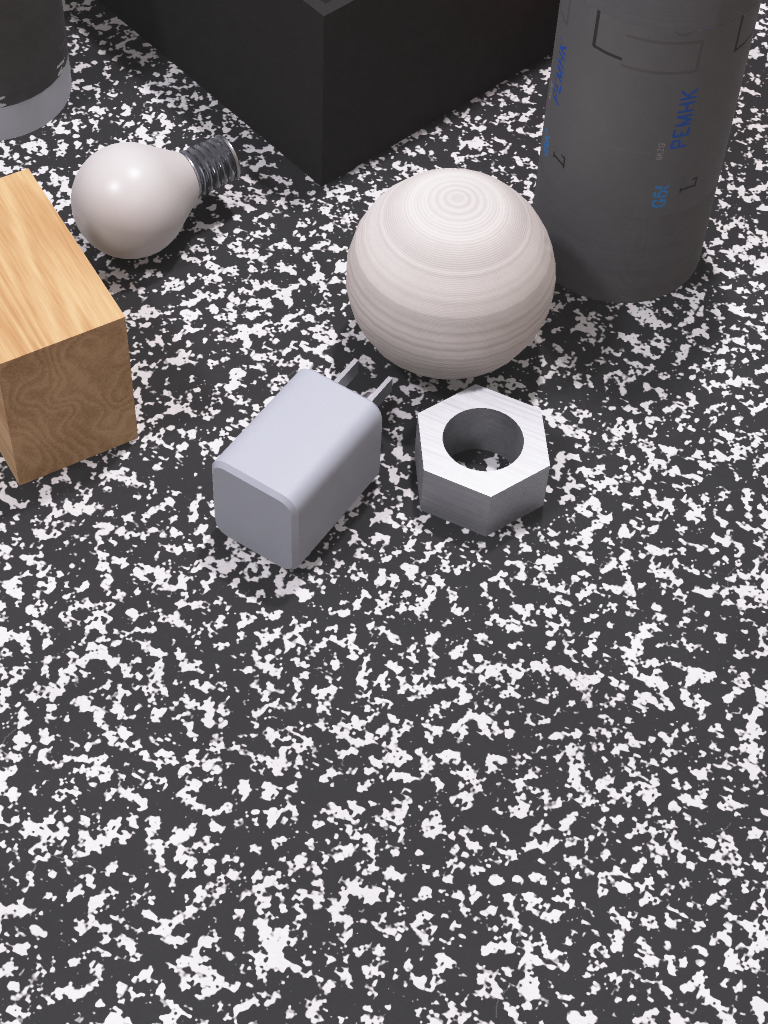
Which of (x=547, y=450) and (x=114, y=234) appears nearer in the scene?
(x=547, y=450)

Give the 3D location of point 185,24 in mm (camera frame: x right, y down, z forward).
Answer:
(-72, -176, 691)

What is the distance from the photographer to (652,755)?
54.3cm

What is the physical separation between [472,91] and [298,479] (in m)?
0.218

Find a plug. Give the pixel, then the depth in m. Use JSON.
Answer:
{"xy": [299, 465], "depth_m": 0.556}

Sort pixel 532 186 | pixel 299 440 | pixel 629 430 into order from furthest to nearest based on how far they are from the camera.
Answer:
pixel 532 186, pixel 629 430, pixel 299 440

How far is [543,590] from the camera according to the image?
0.576 meters

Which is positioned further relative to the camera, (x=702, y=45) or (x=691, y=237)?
(x=691, y=237)

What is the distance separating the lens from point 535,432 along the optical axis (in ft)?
1.924

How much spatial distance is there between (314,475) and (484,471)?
5.5 cm

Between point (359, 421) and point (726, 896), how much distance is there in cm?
17.2

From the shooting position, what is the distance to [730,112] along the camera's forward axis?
599mm

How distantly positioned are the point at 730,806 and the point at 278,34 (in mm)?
299

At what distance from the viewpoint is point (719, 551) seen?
58.7cm

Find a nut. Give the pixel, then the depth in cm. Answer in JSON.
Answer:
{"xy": [491, 432], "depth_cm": 60.0}

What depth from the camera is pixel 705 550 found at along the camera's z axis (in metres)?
0.587

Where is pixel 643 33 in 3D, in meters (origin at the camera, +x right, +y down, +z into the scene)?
(0.076, -0.140, 0.558)

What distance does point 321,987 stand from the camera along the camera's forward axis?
0.498 metres

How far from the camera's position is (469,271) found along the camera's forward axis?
1.884 feet
